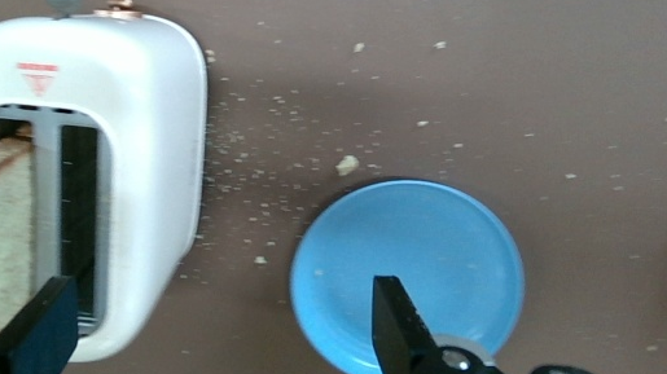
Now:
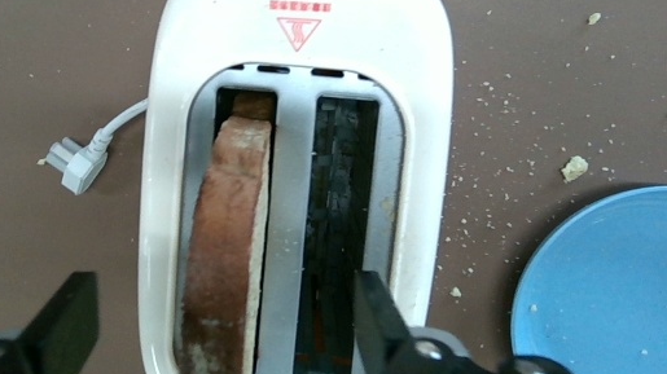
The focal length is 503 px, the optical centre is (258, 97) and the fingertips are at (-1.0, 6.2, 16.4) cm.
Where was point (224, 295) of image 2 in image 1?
out of view
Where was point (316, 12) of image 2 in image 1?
[48, 71]
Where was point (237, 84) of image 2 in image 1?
[6, 117]
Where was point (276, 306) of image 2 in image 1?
[41, 267]
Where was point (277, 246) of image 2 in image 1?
[41, 225]
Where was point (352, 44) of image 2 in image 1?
[75, 92]
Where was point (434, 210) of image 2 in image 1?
[141, 203]
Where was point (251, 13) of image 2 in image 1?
[6, 71]
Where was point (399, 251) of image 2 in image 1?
[114, 231]
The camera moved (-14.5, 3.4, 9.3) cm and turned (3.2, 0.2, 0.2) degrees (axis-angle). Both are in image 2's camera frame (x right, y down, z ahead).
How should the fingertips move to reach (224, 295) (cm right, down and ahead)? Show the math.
Match in image 1: out of view, so can't triangulate
Depth: about 13.5 cm
Right of the camera = (x - centre x) * depth / focal length = (224 - 258) * 13.5 / 503 = -0.9 cm
Down from the camera = (y - centre y) * depth / focal length = (295 - 97) * 13.5 / 503 = 5.3 cm
From the fingertips = (right, down, depth) - fingertips = (-0.9, 5.3, 13.5) - (-1.0, 6.2, 16.4) = (0.1, -0.9, -2.9) cm
Between the fingers? maybe
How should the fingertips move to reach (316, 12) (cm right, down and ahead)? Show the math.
Match in image 1: (48, 71)
Lens distortion: small
Without the rotation = (48, 71) rotated by (-3.2, -0.2, -0.2) degrees = (46, 100)
Parallax in x = 46 - 316 = -270 px
Pixels from centre = 46 - 258 = -212 px
Depth = (focal length * move right - pixels from centre * move ahead) / parallax = (503 * (-14.5) - (-212) * 9.3) / (-270) = (-7293.5 - (-1971.6)) / (-270) = -5321.9 / (-270) = 19.7 cm
Right of the camera = (x - centre x) * depth / focal length = (316 - 258) * 19.7 / 503 = 2.3 cm
Down from the camera = (y - centre y) * depth / focal length = (12 - 97) * 19.7 / 503 = -3.3 cm
From the fingertips = (right, down, depth) - fingertips = (2.3, -3.3, 19.7) - (-1.0, 6.2, 16.4) = (3.3, -9.5, 3.3) cm
Between the fingers? no
